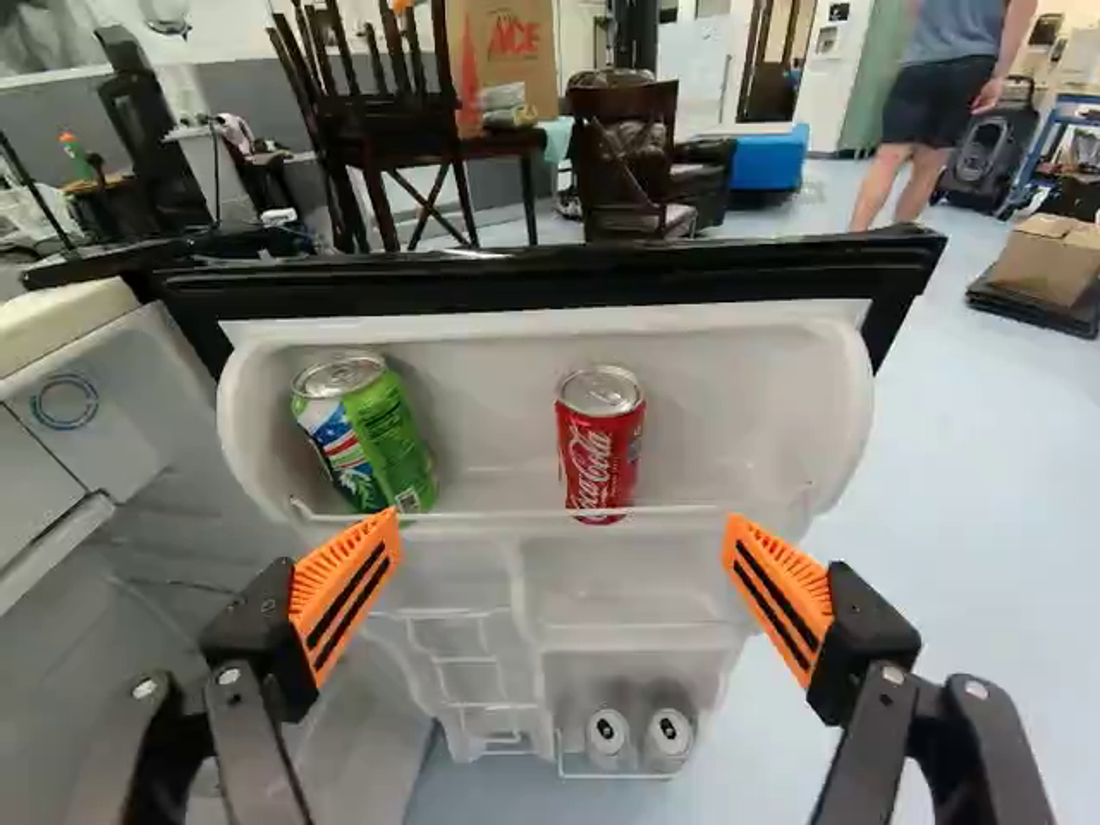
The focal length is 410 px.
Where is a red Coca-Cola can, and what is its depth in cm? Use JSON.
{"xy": [600, 440], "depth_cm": 24.4}
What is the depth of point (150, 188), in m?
1.81
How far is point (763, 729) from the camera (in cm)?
71.4
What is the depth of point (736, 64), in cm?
473.9
